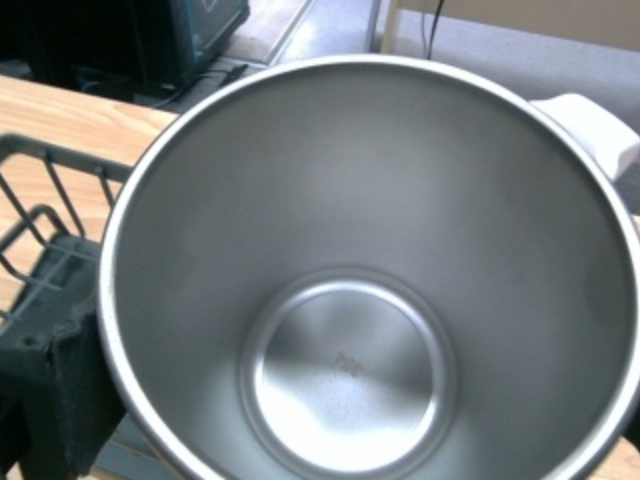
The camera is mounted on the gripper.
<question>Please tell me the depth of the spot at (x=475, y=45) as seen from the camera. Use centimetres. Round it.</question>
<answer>~207 cm</answer>
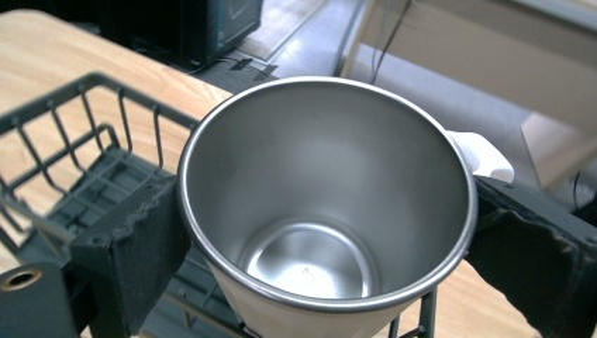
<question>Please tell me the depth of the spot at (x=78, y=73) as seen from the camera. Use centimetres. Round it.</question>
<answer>~34 cm</answer>
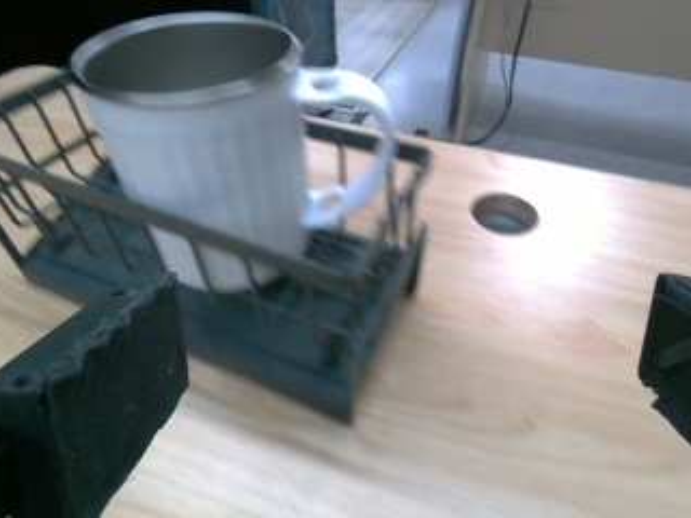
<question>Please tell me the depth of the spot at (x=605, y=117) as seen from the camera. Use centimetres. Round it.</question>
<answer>~192 cm</answer>
